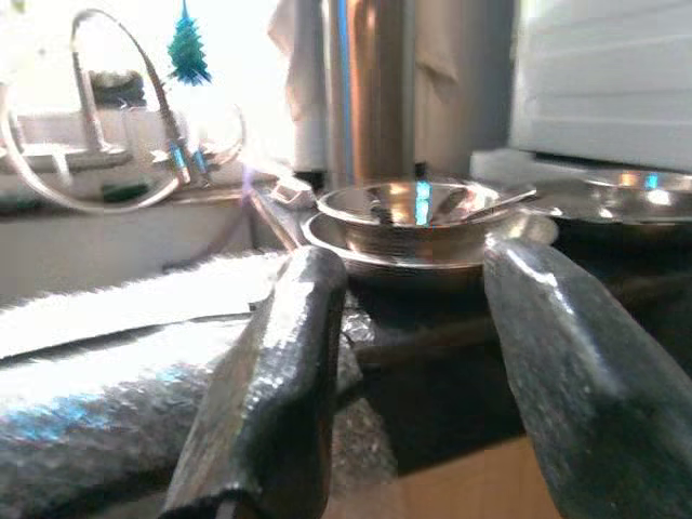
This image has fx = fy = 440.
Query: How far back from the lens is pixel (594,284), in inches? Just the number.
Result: 3
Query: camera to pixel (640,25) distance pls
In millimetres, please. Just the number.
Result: 473
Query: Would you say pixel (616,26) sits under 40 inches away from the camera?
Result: Yes.
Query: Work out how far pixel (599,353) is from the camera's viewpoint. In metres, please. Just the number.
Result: 0.06
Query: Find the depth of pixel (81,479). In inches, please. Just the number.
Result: 7
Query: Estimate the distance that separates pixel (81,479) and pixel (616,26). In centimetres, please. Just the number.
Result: 63
